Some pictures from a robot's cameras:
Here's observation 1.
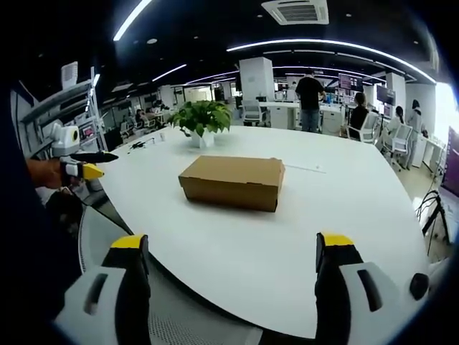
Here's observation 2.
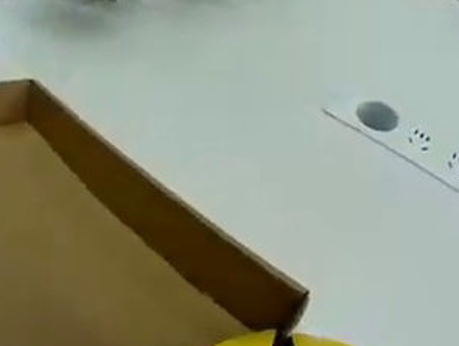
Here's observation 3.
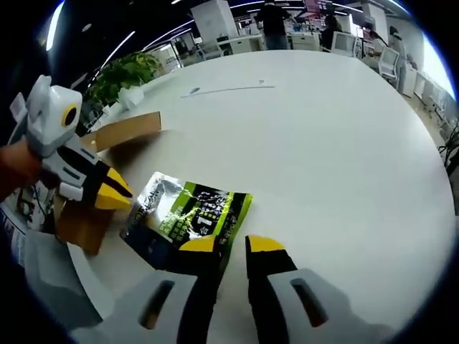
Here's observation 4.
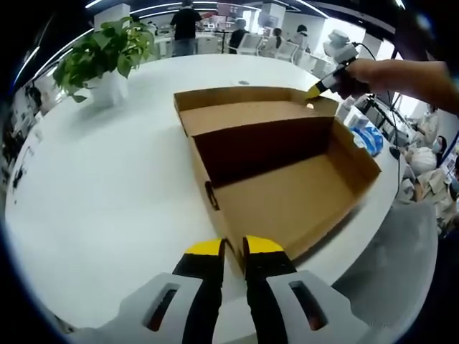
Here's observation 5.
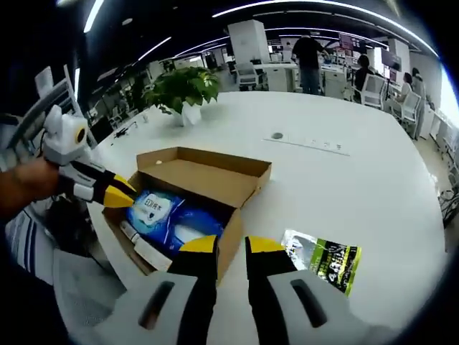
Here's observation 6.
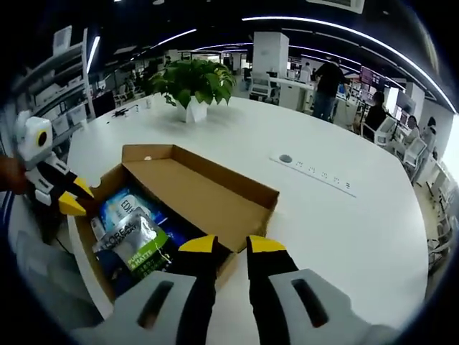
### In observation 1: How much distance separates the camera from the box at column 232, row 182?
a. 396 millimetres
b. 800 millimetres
a. 396 millimetres

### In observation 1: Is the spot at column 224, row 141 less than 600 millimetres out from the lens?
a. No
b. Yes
a. No

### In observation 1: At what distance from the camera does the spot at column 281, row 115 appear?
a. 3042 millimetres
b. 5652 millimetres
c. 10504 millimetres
a. 3042 millimetres

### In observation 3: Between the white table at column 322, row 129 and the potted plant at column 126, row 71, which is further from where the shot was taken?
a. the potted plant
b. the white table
a. the potted plant

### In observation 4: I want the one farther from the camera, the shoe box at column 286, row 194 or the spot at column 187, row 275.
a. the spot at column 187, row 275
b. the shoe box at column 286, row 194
b. the shoe box at column 286, row 194

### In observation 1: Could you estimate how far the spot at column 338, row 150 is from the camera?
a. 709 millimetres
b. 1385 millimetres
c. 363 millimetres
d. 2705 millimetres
a. 709 millimetres

